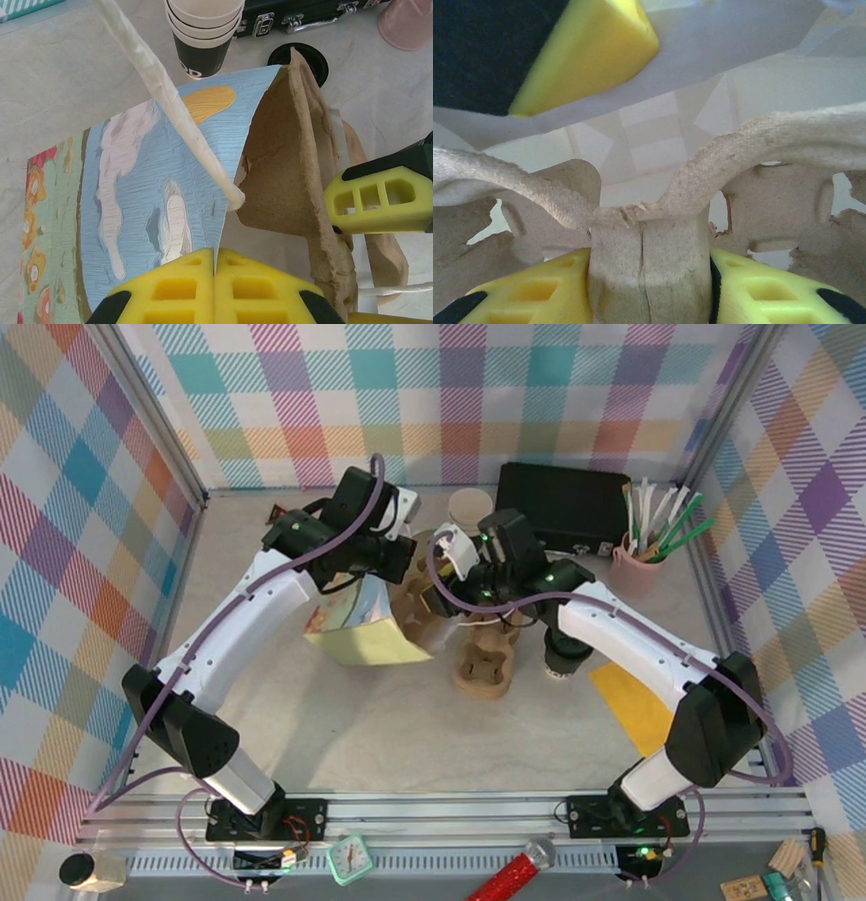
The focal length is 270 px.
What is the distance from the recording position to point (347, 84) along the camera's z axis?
16.48 inches

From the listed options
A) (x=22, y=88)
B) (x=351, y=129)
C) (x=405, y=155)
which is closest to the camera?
(x=405, y=155)

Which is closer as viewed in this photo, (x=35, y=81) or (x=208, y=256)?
(x=208, y=256)

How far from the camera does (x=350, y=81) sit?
1.379ft

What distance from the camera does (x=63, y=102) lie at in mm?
380

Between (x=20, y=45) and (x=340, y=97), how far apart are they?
1.624ft

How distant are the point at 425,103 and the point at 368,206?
0.418m

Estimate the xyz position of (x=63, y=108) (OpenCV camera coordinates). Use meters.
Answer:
(-0.214, -0.078, 0.377)

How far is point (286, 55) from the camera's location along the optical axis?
15.98 inches

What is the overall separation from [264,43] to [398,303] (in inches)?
16.45

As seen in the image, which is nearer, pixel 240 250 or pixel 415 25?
pixel 240 250

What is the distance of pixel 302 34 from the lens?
43.3 centimetres

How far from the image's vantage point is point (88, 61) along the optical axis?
0.397 meters

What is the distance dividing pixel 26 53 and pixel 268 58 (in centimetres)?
36.7

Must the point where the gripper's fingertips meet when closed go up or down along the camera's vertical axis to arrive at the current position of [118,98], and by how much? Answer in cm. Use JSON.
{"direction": "up", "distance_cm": 12.9}

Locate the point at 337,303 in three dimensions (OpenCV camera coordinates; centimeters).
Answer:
(5.4, 6.0, 11.3)

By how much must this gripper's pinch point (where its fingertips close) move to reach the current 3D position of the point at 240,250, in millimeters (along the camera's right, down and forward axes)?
(36, 81, 257)

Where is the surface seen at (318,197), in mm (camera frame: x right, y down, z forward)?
(47, 15, 117)

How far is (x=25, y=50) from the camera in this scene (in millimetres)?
393

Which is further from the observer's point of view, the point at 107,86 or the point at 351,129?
the point at 107,86

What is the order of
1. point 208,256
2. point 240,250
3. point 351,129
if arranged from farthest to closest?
point 240,250
point 351,129
point 208,256

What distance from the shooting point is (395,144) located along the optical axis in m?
0.401

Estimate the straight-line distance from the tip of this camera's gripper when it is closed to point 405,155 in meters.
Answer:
0.089

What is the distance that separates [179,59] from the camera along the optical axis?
38.2 centimetres

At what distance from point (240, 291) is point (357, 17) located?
0.529 metres

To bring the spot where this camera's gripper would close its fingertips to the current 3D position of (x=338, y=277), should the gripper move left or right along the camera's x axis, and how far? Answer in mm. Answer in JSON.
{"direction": "right", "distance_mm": 55}
